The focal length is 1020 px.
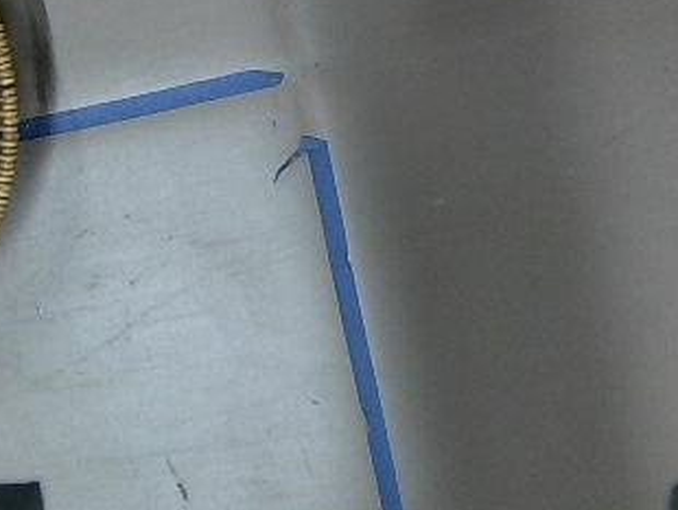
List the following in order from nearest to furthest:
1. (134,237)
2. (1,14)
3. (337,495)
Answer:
(1,14)
(134,237)
(337,495)

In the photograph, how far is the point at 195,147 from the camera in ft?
1.537

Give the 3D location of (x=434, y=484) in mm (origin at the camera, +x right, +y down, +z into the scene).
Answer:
(46, 112, 514)

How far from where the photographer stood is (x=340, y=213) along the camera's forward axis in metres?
0.478

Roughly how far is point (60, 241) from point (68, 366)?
63mm

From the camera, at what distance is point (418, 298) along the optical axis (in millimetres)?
489

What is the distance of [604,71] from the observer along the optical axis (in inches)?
18.20

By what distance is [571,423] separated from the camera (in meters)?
0.507

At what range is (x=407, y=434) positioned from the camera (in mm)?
507

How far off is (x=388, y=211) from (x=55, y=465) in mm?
209

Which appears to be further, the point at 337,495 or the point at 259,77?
the point at 337,495

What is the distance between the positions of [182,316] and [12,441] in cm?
10.9

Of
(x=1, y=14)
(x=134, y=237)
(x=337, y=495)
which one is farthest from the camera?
(x=337, y=495)

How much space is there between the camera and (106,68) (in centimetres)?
45.8

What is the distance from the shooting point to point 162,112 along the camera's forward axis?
0.464 metres

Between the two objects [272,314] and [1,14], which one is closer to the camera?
[1,14]

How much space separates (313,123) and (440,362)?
130 millimetres

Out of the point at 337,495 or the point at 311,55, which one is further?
the point at 337,495

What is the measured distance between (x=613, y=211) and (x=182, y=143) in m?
0.201

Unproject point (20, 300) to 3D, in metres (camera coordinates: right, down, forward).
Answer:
(-0.154, 0.022, 0.487)

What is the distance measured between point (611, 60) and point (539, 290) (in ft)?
0.363

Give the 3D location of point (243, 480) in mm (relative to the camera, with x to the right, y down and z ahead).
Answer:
(-47, 111, 513)

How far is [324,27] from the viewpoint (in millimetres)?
455
